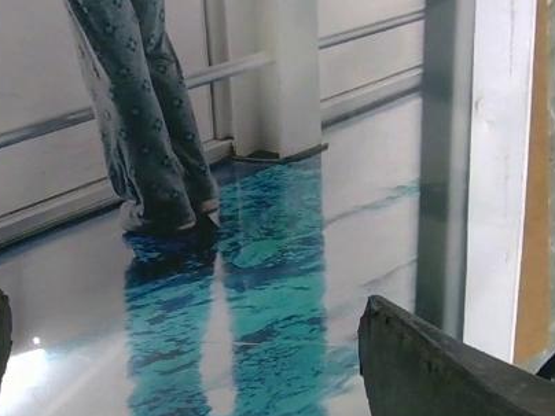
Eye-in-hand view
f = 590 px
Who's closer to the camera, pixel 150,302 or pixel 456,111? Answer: pixel 150,302
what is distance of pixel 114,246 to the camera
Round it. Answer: approx. 16 centimeters
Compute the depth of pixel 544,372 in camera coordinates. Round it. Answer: approx. 27 centimeters
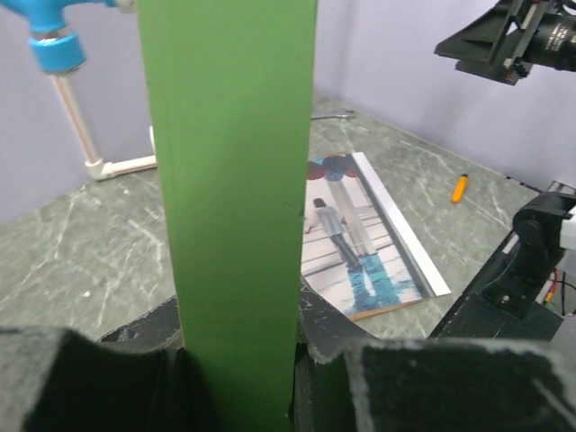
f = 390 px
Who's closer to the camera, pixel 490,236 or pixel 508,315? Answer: pixel 508,315
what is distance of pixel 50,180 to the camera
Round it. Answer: approx. 76 centimeters
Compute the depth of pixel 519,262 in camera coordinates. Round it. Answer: approx. 62 centimeters
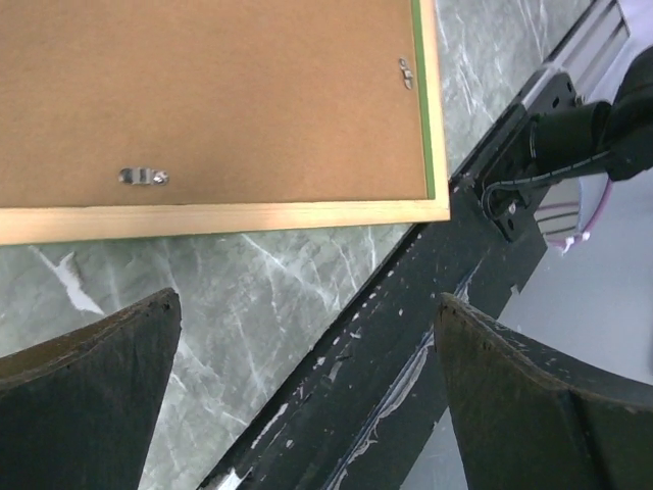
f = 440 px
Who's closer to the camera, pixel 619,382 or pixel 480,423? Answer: pixel 619,382
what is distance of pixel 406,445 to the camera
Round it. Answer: approx. 31 centimeters
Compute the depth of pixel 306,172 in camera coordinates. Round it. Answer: approx. 27 centimeters
